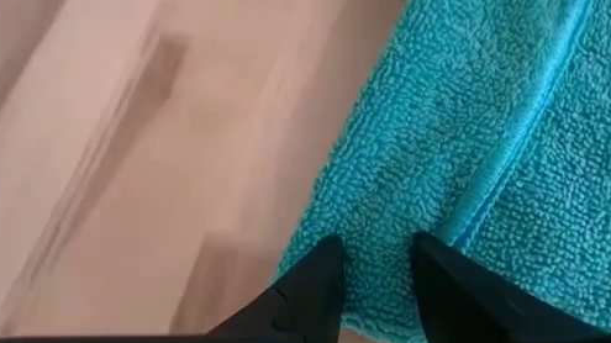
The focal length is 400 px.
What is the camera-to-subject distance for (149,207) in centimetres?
12.5

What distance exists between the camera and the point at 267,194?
120mm

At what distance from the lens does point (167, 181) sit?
126 mm

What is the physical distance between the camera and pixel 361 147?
0.113 meters

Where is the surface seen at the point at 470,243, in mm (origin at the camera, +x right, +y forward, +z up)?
(44, 102, -19)

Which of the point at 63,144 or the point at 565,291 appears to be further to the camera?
the point at 63,144

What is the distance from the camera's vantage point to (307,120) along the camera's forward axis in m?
0.126

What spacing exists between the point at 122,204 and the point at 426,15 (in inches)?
4.31

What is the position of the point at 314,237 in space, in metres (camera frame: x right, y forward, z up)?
(0.003, 0.108, -0.018)

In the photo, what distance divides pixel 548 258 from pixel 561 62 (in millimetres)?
57

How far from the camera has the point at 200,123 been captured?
0.131 meters

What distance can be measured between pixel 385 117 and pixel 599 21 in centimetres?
7.1

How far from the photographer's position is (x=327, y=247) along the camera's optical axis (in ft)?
0.311

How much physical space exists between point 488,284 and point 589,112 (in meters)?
0.070

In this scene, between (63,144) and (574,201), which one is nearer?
(574,201)

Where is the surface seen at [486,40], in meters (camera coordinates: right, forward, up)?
(0.055, 0.117, 0.040)

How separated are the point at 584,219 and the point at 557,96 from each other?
1.41 inches

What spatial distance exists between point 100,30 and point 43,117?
0.036 m

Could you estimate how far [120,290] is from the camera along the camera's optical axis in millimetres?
118

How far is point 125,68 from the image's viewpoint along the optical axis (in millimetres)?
141

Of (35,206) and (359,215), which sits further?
(35,206)
